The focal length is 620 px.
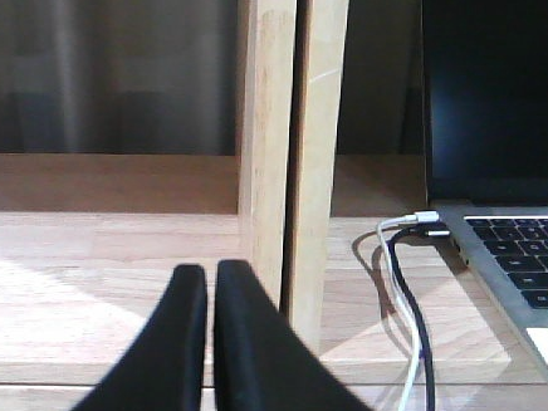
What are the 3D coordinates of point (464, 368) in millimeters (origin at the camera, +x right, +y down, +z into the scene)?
(109, 94, 387)

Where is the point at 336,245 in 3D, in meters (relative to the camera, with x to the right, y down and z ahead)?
(0.047, 0.030, 0.485)

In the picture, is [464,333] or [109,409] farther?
[464,333]

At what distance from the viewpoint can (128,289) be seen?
1.332ft

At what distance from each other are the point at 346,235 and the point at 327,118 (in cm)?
20.4

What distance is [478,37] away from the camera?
53.0cm

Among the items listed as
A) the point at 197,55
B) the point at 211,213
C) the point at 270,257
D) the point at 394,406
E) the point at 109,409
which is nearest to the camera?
the point at 109,409

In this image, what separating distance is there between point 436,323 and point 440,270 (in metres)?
0.061

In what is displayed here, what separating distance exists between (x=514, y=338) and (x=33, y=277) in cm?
30.4

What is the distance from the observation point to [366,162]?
0.624 m

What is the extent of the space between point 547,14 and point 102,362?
0.447m

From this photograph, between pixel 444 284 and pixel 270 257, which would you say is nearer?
pixel 270 257

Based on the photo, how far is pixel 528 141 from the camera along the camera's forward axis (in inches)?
21.15

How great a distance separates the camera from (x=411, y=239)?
1.641ft

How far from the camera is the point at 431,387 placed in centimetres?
37.6

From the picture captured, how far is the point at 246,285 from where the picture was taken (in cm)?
10.6

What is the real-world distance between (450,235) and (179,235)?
202mm

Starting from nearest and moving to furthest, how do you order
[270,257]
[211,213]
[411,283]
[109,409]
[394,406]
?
1. [109,409]
2. [270,257]
3. [394,406]
4. [411,283]
5. [211,213]

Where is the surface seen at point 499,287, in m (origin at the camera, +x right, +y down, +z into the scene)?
(0.144, 0.052, 0.429)

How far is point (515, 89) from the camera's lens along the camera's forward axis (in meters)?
0.535

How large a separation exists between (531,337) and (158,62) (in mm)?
442

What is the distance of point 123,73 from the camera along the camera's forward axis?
0.630 metres

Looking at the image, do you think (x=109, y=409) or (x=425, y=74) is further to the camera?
(x=425, y=74)
